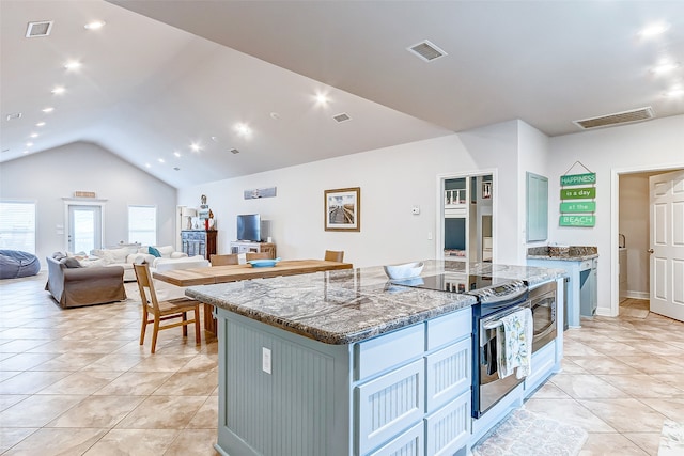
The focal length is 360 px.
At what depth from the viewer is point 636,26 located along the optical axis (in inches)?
99.5

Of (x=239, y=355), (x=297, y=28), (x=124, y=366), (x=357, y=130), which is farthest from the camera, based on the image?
(x=357, y=130)

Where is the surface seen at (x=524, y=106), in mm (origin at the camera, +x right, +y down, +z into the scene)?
(2098, -1403, 4105)

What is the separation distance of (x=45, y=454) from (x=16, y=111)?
19.2ft

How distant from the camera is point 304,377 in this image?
57.5 inches

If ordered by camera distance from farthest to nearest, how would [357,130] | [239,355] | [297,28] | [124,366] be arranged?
[357,130] → [124,366] → [297,28] → [239,355]

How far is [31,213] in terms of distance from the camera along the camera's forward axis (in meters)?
9.86

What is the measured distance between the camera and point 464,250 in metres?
5.27

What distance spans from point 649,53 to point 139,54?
5998 millimetres

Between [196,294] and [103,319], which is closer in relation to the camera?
[196,294]

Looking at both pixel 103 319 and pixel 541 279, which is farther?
pixel 103 319

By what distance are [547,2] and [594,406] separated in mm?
2787

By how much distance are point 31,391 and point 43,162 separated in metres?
9.88

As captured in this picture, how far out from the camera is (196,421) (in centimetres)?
237

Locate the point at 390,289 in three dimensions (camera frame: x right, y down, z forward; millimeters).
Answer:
(281, 358, 2059)

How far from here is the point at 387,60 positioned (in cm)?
299

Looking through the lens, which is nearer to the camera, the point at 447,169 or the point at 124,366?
the point at 124,366

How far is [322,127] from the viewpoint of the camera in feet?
20.0

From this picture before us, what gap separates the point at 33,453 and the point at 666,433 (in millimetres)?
3801

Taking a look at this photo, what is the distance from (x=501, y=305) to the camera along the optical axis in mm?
2143

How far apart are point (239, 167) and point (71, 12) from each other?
5574mm

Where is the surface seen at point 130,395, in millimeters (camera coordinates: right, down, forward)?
(-1618, 1286, 2732)

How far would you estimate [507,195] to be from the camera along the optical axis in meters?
4.70
